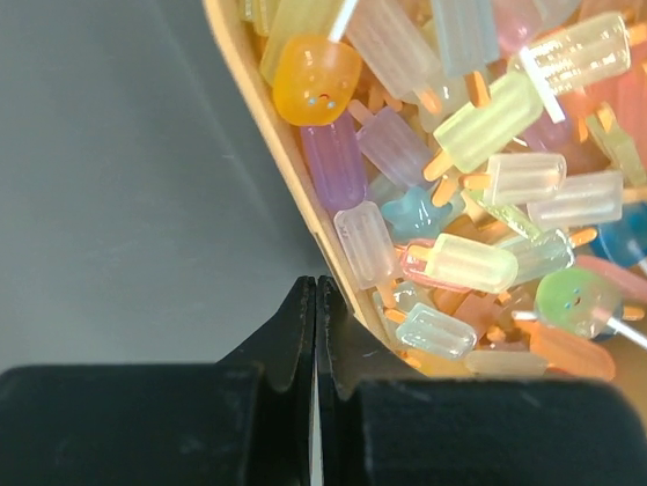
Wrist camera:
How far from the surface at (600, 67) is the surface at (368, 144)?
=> 6 centimeters
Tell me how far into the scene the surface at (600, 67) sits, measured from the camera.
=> 11 centimeters
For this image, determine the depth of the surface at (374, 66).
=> 11 centimeters
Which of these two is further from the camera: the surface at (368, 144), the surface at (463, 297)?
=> the surface at (463, 297)
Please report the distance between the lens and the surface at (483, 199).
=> 13 centimeters
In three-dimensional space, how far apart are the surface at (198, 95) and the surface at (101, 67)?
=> 3 centimeters
